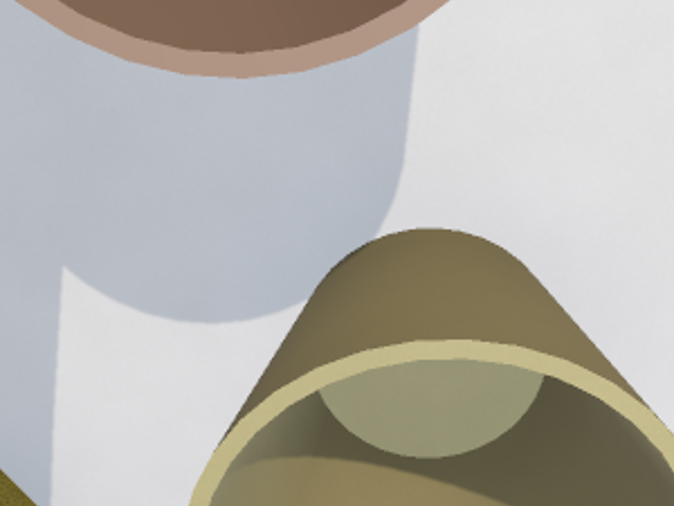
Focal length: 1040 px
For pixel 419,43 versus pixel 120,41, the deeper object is pixel 419,43.
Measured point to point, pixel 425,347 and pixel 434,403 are 0.091 m apart.
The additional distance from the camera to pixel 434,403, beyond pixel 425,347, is 0.088 m.
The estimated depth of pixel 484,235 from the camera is 0.221 m.
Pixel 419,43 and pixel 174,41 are 0.088 m apart.
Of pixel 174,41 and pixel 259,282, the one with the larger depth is pixel 259,282.
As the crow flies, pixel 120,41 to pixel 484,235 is 0.112 m.
